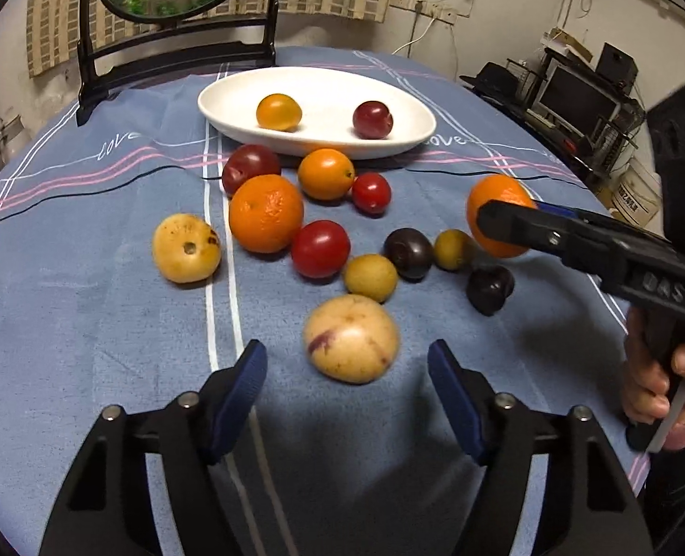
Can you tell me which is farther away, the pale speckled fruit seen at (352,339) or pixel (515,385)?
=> pixel (515,385)
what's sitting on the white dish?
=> One yellow-orange fruit and one dark red fruit are on the white dish.
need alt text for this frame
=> Gripper jaws reach toward a pale round fruit on a cloth-covered table, with more colorful fruit and a dish behind it.
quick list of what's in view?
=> Assorted round fruits, a white oval dish, a blue tablecloth, black grippers, a hand, a dark chair and some electronics in the background.
